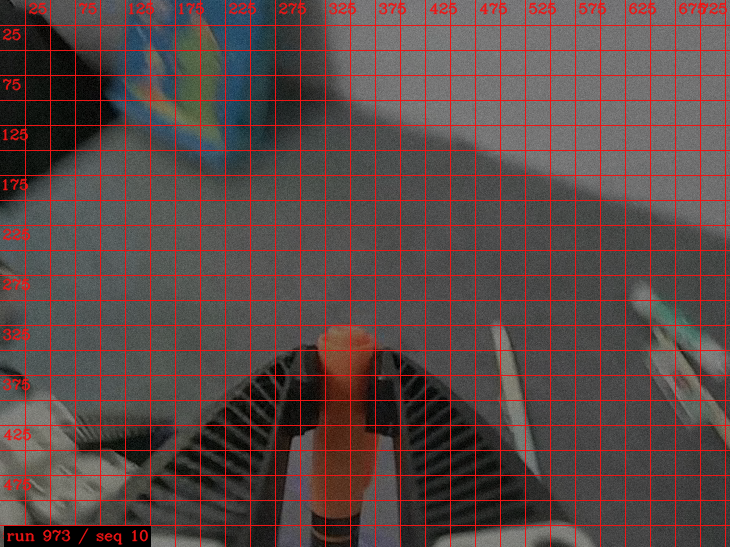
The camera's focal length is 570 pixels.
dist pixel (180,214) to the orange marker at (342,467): 56cm.
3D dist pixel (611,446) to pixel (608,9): 35cm.
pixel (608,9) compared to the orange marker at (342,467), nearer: The orange marker at (342,467).
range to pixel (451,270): 53cm.
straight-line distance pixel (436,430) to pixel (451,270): 43cm.
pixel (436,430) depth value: 11cm.
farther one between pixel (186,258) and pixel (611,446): Pixel (186,258).
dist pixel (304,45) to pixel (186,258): 31cm.
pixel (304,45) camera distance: 71cm.
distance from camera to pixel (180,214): 65cm.
